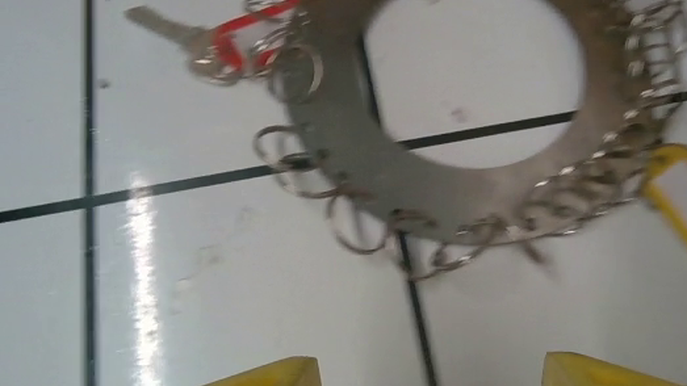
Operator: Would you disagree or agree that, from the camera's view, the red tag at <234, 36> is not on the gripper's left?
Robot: disagree
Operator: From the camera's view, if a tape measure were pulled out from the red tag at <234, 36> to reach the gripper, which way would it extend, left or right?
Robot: right
